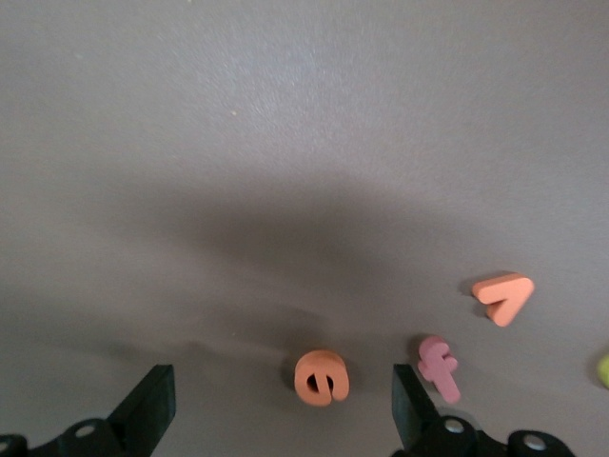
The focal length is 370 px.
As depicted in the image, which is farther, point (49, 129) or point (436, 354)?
point (436, 354)

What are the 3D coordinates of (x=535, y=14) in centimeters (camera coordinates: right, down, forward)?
(9.3, -8.9, 15.0)

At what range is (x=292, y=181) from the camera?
0.526 feet

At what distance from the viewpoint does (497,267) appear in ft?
0.568

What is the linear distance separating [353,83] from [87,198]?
12.4 cm

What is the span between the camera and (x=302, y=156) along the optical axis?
0.158 m

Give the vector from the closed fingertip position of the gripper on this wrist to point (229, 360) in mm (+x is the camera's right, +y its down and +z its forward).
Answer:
(-27, -1, 13)

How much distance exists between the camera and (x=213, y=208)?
0.530ft

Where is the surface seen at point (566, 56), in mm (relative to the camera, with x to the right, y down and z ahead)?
(109, -74, 154)

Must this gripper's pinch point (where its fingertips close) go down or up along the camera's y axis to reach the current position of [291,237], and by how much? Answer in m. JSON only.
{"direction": "up", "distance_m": 0.060}

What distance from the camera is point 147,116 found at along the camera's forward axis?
152 millimetres

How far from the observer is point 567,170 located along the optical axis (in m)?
0.165

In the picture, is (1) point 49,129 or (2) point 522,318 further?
(2) point 522,318

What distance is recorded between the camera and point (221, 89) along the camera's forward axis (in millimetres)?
151

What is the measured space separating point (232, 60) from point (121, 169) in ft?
0.215

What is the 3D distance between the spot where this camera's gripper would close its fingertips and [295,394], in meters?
0.026

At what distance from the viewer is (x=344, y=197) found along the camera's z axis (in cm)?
16.3

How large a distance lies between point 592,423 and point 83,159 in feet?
0.922

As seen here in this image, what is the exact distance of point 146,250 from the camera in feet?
0.538

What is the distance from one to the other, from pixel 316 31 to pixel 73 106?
0.340 ft

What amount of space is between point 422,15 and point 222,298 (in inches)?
5.83

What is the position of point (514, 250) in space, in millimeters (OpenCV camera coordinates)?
(97, 8, 172)

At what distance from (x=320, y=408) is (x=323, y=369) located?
2.7cm

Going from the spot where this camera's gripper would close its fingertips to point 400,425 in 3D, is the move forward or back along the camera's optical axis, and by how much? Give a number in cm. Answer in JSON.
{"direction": "back", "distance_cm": 2.9}
